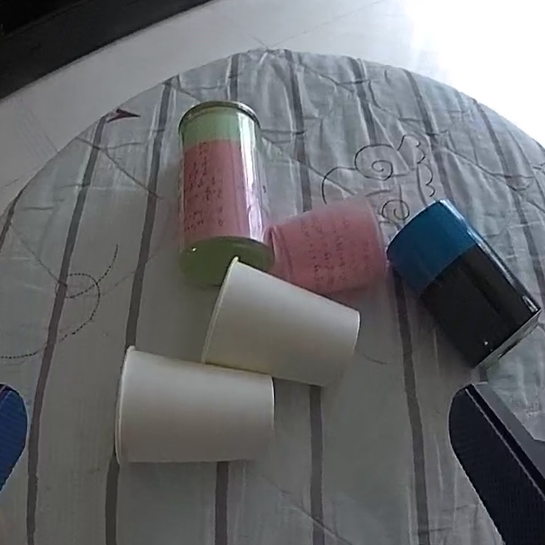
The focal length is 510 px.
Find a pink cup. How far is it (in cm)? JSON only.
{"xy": [326, 250], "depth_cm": 32.9}
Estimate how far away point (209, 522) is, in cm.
27.9
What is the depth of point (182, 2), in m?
1.724
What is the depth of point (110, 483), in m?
0.293
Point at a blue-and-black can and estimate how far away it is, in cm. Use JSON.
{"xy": [442, 257], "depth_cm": 31.8}
